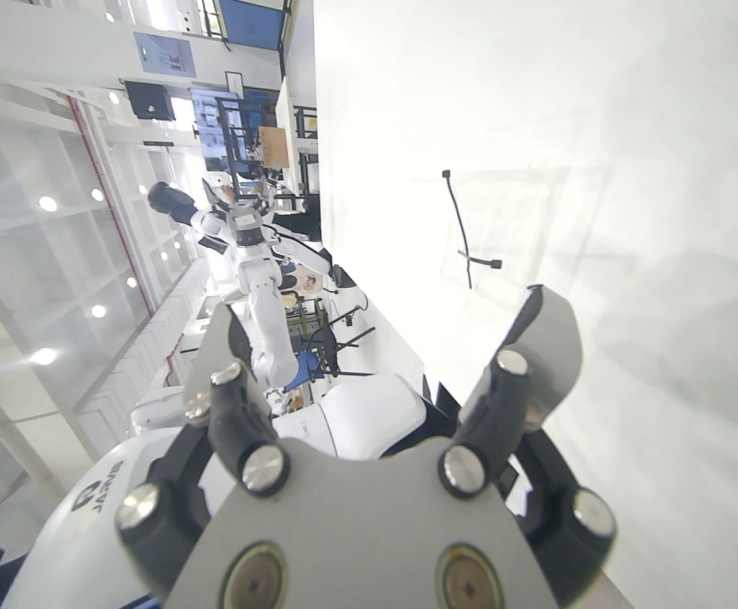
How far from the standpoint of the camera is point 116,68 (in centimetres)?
366.8

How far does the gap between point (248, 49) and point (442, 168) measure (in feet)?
17.606

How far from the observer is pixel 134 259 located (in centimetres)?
482.6

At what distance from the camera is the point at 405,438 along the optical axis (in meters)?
0.512

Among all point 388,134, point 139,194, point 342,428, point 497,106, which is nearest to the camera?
point 497,106

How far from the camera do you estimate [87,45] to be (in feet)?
11.414

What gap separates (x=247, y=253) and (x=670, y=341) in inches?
26.89

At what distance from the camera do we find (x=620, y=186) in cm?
12.6

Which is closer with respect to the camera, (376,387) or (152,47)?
(376,387)

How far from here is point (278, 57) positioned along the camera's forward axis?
4.002m

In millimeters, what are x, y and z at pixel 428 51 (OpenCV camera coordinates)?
(51, -224, 243)

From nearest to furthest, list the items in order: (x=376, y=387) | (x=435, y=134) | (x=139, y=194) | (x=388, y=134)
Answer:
(x=435, y=134) < (x=388, y=134) < (x=376, y=387) < (x=139, y=194)

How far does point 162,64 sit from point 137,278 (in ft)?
11.768

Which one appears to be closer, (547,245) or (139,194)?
(547,245)

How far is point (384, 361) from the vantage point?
94.15 inches

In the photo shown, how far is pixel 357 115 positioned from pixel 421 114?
0.198 m

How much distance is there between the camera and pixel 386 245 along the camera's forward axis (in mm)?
381

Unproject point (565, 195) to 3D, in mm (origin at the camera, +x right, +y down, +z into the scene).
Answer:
(110, -55, 149)

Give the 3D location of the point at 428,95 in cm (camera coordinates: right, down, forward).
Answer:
(5.3, -18.9, 25.1)

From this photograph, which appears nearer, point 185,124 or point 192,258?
point 185,124

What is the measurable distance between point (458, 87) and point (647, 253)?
0.610 ft

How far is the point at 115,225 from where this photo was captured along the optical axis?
4.611m

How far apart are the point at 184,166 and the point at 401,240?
6.668 meters
